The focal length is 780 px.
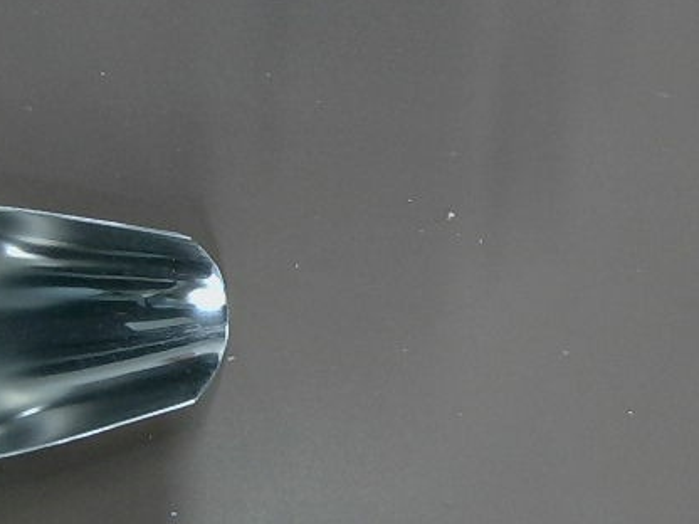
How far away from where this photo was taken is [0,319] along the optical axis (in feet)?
1.02

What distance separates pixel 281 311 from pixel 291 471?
0.230ft

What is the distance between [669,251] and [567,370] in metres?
0.07

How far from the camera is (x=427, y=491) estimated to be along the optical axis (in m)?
0.34

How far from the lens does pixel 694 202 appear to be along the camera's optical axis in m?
0.35

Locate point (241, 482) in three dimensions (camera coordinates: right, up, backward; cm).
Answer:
(-4.7, -9.6, -33.8)

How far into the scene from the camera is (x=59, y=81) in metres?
0.33

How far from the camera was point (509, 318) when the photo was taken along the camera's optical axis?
345 mm

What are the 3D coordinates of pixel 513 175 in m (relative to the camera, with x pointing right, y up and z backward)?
(0.072, 0.038, -0.344)

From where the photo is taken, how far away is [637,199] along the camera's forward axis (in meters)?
0.35

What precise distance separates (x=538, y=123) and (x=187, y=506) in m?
0.23

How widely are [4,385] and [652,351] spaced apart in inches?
10.90

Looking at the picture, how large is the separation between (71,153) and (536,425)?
235 mm

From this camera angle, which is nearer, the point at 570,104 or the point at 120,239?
the point at 120,239

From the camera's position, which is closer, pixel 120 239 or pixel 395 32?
pixel 120 239

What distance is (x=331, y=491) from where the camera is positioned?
34.1 centimetres

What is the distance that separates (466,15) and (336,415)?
18.4 centimetres

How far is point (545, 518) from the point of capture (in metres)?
0.35

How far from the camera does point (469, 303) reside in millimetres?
343

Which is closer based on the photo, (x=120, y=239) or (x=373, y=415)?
(x=120, y=239)

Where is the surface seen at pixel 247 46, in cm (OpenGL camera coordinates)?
(-4.4, 9.3, -33.5)
